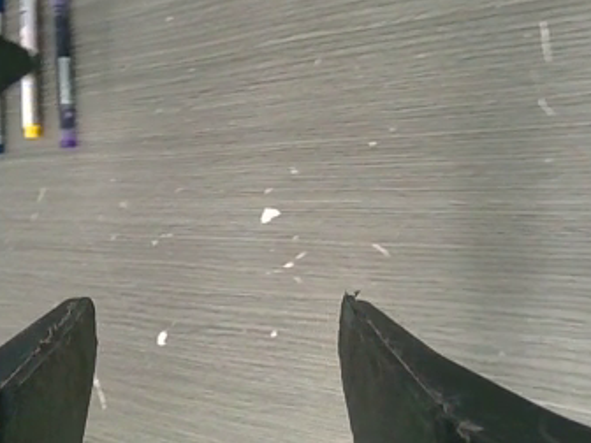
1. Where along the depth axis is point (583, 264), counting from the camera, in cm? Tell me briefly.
Point (583, 264) lies at roughly 29.1 centimetres from the camera.
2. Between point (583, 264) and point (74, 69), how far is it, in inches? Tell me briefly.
The direct distance between point (74, 69) and point (583, 264) works out to 12.5 inches.
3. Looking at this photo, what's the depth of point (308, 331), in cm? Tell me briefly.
From the lens, point (308, 331) is about 35.7 centimetres away.
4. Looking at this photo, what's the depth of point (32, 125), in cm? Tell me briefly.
In camera coordinates, point (32, 125) has a depth of 44.7 centimetres.
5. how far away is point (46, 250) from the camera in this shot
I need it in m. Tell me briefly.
The camera sees point (46, 250) at a depth of 0.457 metres.
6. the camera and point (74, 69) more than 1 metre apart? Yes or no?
no
